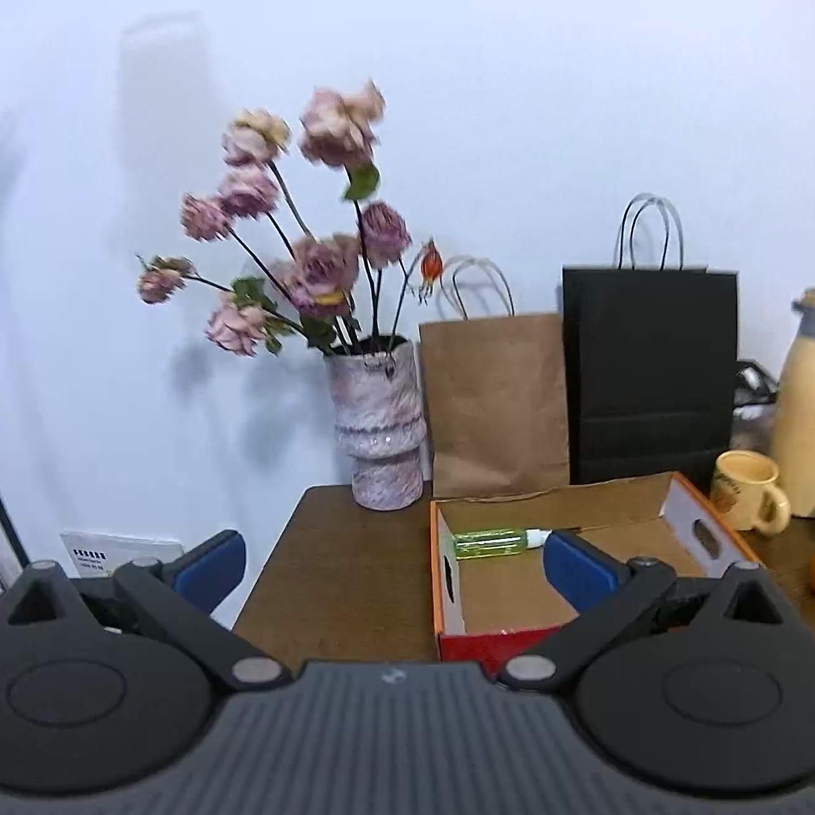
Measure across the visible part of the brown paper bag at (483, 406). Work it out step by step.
True span: about 20.4 cm
Edges: (428, 411), (566, 401)
Span in the image = sqrt((566 - 428)^2 + (411 - 401)^2) = 138 px
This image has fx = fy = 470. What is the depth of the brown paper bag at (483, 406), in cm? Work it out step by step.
Distance from the camera = focal length * true span / span in the image = 470 * 20.4 / 138 = 69.5 cm
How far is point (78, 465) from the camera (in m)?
0.898
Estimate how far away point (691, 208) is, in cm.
57.3
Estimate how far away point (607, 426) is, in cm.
60.3
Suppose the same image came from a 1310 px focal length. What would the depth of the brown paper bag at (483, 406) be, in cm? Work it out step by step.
Distance from the camera = focal length * true span / span in the image = 1310 * 20.4 / 138 = 193.7 cm
